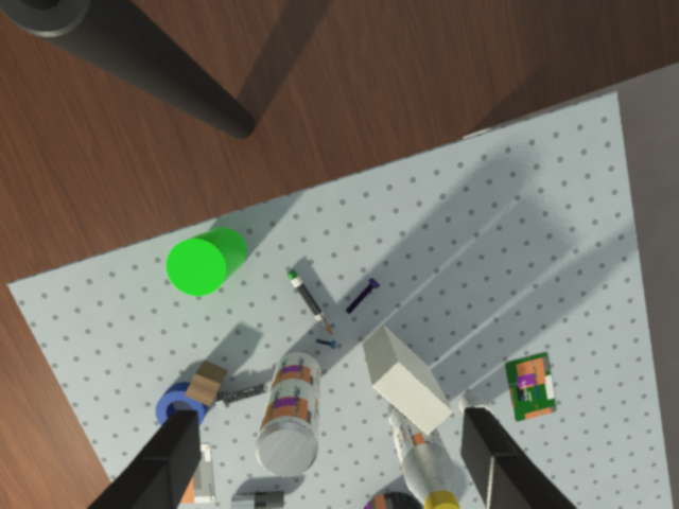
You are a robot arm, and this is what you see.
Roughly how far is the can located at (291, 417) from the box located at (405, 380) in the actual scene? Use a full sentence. A string stretched from the can located at (291, 417) to the box located at (405, 380) would measure 111 millimetres.
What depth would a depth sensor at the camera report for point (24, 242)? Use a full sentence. The distance between the camera and point (24, 242) comes out to 1110 millimetres.
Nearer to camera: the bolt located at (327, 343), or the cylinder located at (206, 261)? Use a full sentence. Of the cylinder located at (206, 261) and the bolt located at (327, 343), the one nearer the lens is the cylinder.
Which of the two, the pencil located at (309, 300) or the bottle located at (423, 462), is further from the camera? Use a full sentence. Of the pencil located at (309, 300) and the bottle located at (423, 462), the camera is farther from the pencil.
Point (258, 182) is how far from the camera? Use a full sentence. The camera is separated from point (258, 182) by 1102 millimetres.
